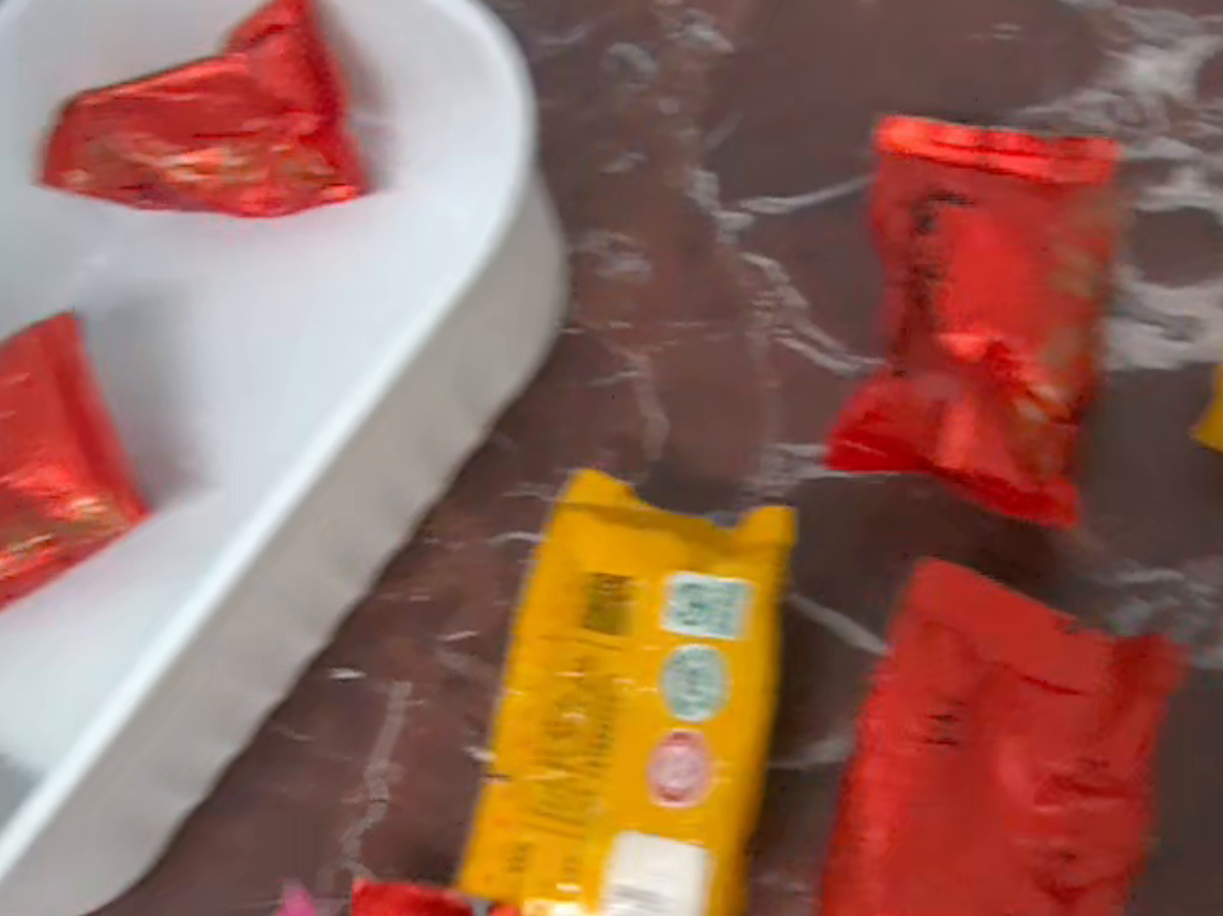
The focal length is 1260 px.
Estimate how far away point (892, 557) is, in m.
0.293
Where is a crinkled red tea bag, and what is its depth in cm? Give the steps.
Pixel: (993, 203)
Edge pixels: (888, 306), (1096, 335)
Span in pixels = √((1096 − 888)² + (335 − 306)²) = 210 px
Physical span ≈ 4.5 cm
Distance from the camera = focal length × physical span / span in pixels = 1260 × 4.5 / 210 = 27.0 cm
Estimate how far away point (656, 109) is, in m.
0.345
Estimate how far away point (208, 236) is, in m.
0.369
